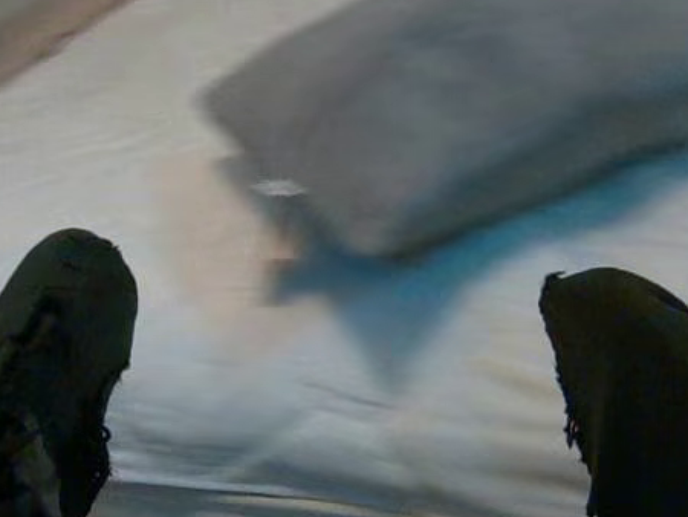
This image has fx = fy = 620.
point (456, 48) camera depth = 13.8 inches
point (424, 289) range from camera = 15.9 inches
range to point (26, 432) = 2.4 inches
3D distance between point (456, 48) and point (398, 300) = 6.2 inches
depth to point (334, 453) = 14.3 inches
